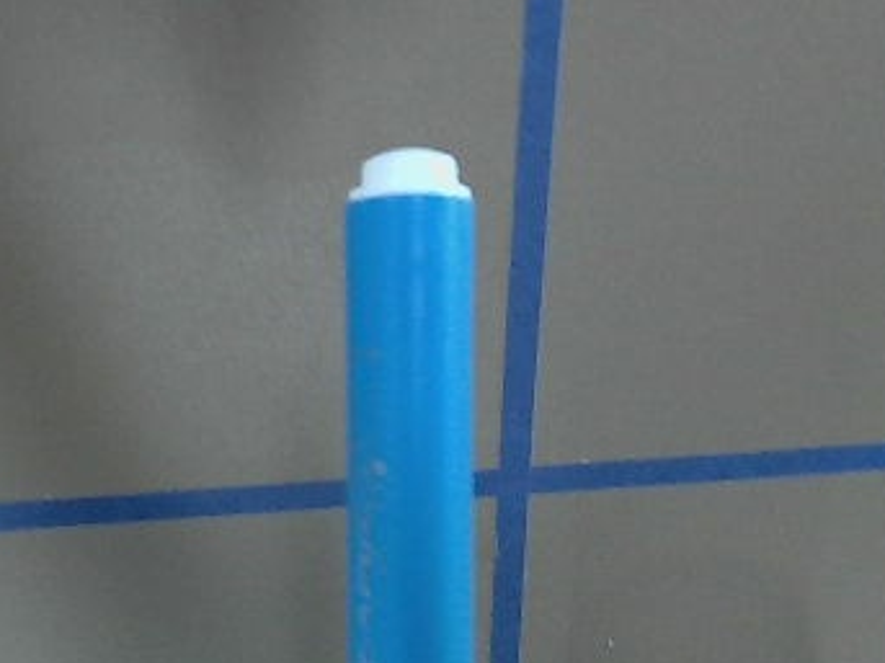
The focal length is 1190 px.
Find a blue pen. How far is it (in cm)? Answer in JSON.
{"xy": [411, 217], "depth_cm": 12.5}
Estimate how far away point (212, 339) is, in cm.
34.2
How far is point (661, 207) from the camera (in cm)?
33.8
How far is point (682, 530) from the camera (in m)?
0.380
